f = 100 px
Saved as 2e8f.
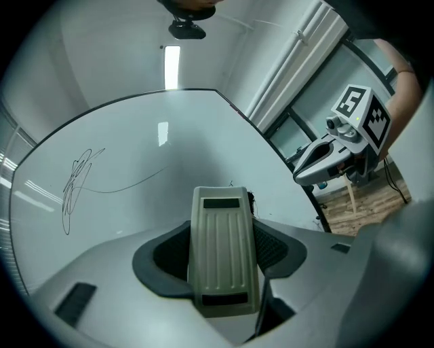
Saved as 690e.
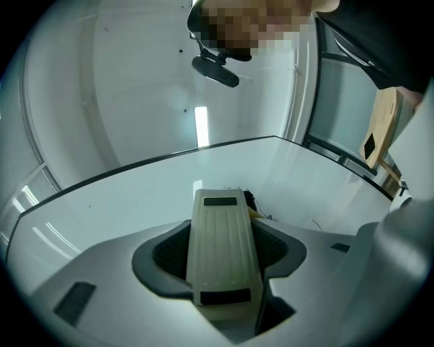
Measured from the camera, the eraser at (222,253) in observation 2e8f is 67 millimetres away.
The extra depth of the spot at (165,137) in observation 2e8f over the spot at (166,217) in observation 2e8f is 92 millimetres.
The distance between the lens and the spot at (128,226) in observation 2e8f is 144 millimetres.
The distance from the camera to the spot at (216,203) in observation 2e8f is 88 millimetres.
